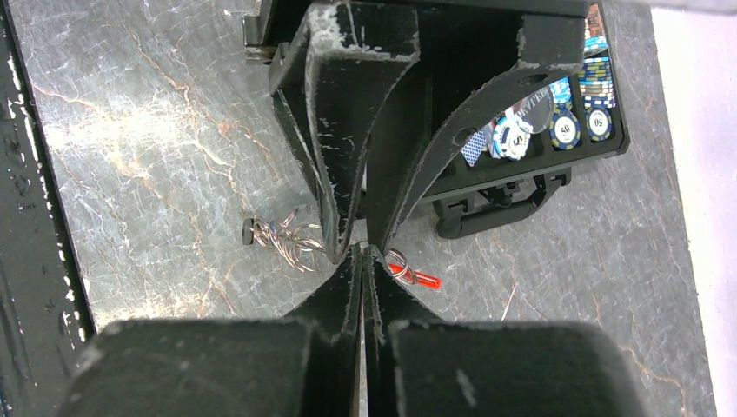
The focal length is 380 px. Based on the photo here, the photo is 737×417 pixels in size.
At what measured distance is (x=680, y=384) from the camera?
1.679 ft

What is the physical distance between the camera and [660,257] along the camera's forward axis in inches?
19.76

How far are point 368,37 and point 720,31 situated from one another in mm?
612

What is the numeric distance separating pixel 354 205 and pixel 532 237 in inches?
14.22

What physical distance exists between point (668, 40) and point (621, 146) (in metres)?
0.231

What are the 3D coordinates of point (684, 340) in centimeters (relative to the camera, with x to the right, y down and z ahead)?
(43.9, 18.0, 51.4)

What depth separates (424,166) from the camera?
5.19 inches

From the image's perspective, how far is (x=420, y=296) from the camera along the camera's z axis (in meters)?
0.396

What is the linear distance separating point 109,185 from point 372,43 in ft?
1.057

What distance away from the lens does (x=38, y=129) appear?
29.9 centimetres

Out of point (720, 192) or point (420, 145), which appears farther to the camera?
point (720, 192)

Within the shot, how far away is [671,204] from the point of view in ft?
1.667

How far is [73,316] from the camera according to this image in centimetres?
30.3

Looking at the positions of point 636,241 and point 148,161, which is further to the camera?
point 636,241

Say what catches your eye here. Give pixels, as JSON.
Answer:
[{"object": "rings", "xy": [290, 239]}, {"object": "tag", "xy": [418, 279]}]

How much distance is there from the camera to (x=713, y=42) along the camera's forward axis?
468 mm

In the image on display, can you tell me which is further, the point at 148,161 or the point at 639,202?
the point at 639,202

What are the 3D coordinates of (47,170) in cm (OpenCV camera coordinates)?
(-25.6, -3.1, 29.9)
